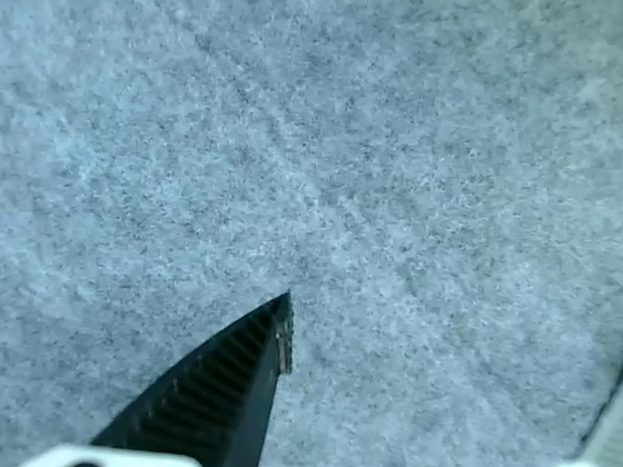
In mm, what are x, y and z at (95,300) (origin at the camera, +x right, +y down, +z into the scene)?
(-65, 20, 152)

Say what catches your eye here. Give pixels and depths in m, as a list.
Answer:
- grey worktop [295, 120]: 0.148 m

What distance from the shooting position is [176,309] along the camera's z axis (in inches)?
6.01

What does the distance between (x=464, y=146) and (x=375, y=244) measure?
0.129ft

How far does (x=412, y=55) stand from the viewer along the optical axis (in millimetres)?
147

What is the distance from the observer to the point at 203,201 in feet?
0.490

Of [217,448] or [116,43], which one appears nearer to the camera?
[217,448]

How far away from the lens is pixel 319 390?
0.157 m

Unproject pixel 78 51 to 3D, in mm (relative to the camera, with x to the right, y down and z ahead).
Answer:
(-65, -51, 143)

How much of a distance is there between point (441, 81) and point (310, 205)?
5.2cm

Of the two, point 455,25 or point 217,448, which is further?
point 455,25

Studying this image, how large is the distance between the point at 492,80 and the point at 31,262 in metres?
0.146

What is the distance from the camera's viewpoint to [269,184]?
0.149 m

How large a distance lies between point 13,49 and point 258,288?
0.316 ft

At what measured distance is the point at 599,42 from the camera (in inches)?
5.84

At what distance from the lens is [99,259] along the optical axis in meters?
0.150

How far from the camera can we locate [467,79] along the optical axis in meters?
0.148
